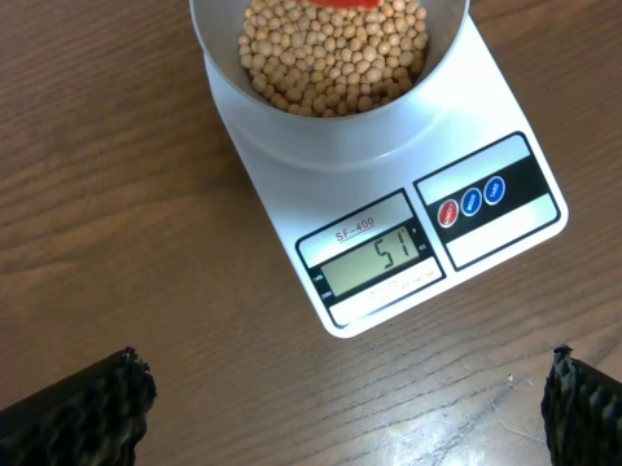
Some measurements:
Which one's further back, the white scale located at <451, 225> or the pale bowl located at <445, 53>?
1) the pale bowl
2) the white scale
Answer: 2
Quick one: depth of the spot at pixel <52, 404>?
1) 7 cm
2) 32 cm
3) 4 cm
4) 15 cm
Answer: 1
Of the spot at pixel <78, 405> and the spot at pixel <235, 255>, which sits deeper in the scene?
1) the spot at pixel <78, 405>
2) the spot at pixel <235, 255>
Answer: 2
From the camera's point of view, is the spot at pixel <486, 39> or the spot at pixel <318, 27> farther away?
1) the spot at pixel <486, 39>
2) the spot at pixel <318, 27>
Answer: 1
